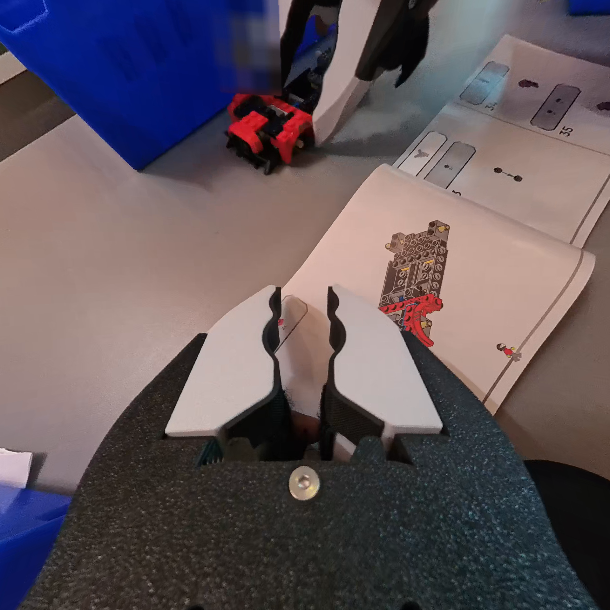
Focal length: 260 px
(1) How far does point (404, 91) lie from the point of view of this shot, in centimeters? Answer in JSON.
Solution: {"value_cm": 21.8}
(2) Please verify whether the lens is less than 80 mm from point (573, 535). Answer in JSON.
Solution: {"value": false}
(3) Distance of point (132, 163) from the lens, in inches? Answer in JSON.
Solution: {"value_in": 8.2}
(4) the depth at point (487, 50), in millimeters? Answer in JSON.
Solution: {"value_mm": 226}
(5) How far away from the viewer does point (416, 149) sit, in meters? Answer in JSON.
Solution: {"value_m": 0.193}
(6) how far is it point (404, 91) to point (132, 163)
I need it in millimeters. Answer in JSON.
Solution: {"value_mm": 235}
